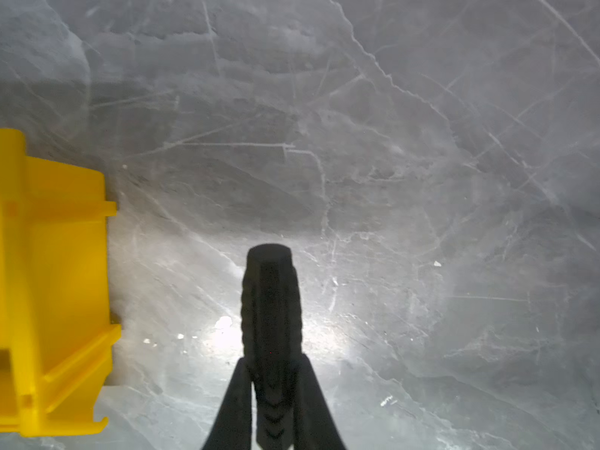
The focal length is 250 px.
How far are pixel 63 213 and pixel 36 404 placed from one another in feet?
0.309

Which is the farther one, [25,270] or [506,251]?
[506,251]

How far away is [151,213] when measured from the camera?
183 mm

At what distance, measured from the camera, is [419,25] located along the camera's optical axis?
0.643ft

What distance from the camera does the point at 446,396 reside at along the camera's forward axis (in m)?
0.215

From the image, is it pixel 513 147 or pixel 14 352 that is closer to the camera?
pixel 14 352

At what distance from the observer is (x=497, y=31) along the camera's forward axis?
0.202m

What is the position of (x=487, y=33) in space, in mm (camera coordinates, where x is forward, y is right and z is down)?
(201, 140, -135)

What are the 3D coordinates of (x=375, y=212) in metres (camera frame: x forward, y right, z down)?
(0.200, 0.057, -0.009)

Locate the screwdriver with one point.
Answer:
(269, 304)

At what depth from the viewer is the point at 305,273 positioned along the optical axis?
0.649ft

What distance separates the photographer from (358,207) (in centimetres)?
19.9

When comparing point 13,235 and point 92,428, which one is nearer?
point 13,235

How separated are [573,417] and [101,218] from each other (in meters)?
0.397

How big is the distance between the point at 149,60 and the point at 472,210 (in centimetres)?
26.7

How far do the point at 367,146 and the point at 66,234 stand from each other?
209 mm

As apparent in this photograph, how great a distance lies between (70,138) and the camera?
174 millimetres

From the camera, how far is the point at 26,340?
0.116 m
